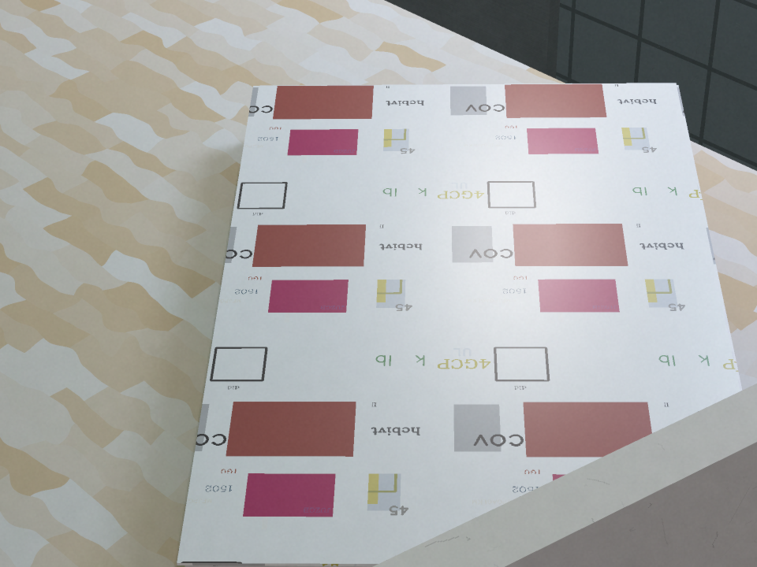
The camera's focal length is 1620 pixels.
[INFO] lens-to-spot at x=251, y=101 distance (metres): 0.595
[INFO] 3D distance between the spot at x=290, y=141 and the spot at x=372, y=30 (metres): 0.116
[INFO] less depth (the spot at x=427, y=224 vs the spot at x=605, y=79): spot at x=427, y=224
